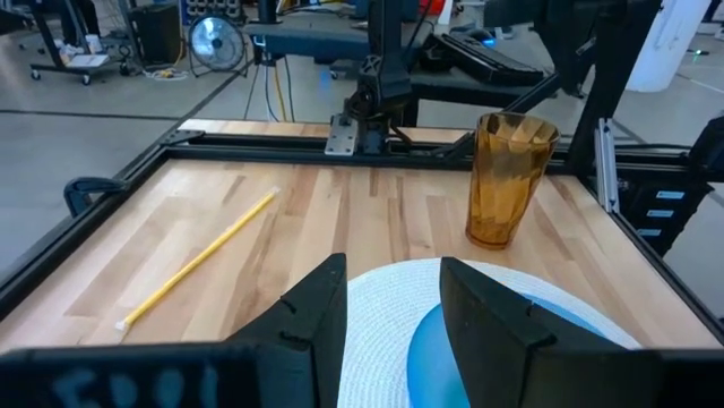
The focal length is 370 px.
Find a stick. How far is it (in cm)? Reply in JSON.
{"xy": [198, 261], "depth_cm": 43.6}
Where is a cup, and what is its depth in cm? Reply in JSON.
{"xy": [509, 181], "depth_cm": 41.8}
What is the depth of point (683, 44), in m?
3.29
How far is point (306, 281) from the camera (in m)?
0.09
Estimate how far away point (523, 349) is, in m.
0.06
